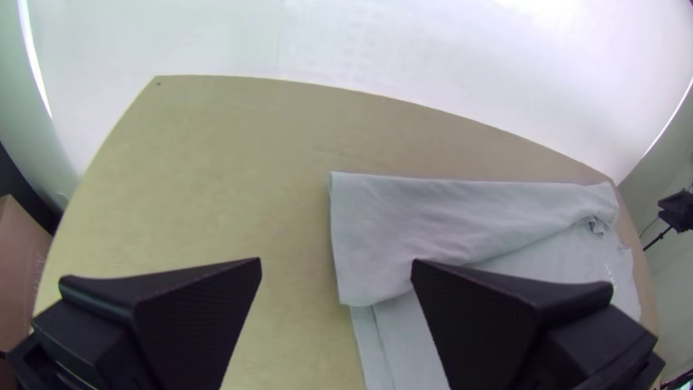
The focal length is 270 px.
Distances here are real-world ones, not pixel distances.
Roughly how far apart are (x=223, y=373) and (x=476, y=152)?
40.5cm

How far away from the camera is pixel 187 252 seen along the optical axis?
0.648 ft

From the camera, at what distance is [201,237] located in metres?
0.208

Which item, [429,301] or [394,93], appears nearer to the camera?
[429,301]

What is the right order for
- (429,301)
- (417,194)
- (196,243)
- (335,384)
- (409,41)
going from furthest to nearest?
(409,41), (417,194), (196,243), (335,384), (429,301)

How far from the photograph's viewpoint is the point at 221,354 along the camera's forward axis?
0.222 feet

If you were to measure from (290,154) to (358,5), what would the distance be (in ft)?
0.760

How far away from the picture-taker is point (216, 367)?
0.207 feet

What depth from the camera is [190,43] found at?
31.4 cm

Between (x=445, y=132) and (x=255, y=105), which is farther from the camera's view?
(x=445, y=132)

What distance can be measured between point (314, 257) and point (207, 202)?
0.113 metres

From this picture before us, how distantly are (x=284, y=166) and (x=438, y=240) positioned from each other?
0.575 feet

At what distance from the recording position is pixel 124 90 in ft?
1.128

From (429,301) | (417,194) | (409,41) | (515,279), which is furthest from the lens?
(409,41)

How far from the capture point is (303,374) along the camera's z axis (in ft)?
0.540

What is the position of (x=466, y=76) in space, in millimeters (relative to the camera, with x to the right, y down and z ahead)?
(203, -200, 393)

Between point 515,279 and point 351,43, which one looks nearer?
point 515,279

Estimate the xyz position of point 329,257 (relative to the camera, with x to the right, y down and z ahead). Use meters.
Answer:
(-0.015, 0.054, 0.227)

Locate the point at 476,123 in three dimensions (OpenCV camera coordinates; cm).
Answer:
(23.1, -12.7, 42.9)

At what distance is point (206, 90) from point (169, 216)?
0.208 meters

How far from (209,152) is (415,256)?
9.38 inches

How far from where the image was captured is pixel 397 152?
327 millimetres

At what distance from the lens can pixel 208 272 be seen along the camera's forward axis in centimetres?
6.8
